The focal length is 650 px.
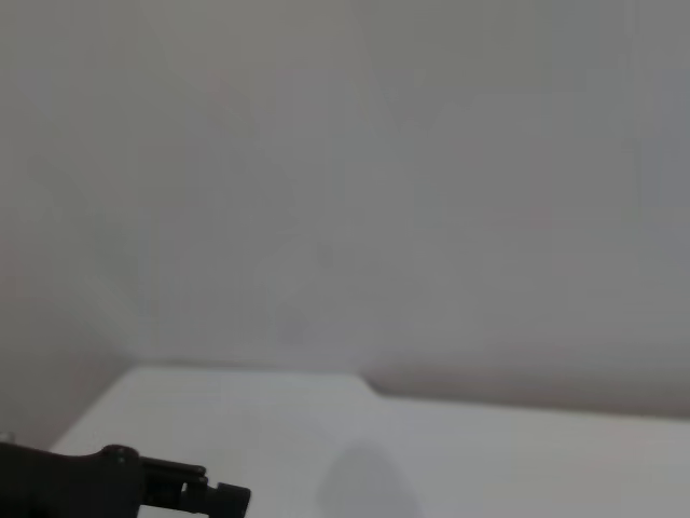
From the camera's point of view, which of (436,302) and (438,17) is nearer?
(438,17)

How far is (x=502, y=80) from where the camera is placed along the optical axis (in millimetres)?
338

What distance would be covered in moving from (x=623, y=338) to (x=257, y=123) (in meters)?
0.275

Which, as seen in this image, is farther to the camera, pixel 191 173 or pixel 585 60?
pixel 191 173

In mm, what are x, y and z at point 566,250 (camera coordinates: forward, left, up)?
(390, -127, 6)

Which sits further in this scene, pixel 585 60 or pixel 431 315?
pixel 431 315

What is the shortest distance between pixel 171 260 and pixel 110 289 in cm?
13.2

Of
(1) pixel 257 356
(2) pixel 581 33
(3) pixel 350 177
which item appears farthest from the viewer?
(1) pixel 257 356

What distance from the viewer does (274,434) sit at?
1.925 ft

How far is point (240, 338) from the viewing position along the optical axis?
0.638 metres

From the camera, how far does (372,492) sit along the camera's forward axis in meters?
0.470

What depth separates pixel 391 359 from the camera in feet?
1.788

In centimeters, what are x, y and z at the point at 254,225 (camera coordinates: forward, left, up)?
(51.2, 7.6, 2.8)

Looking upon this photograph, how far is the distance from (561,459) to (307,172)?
0.249m

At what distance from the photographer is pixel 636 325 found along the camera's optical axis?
40.4cm

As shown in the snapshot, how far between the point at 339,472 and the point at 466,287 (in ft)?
0.586

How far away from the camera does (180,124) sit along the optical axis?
1.553 ft

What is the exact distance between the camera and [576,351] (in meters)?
0.442

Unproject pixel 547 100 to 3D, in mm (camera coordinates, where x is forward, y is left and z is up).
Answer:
(335, -99, 81)

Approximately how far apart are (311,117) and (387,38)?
8.0 centimetres

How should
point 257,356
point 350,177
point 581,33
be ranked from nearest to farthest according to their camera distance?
1. point 581,33
2. point 350,177
3. point 257,356

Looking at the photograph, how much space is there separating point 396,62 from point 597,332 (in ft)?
0.703

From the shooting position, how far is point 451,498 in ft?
1.420
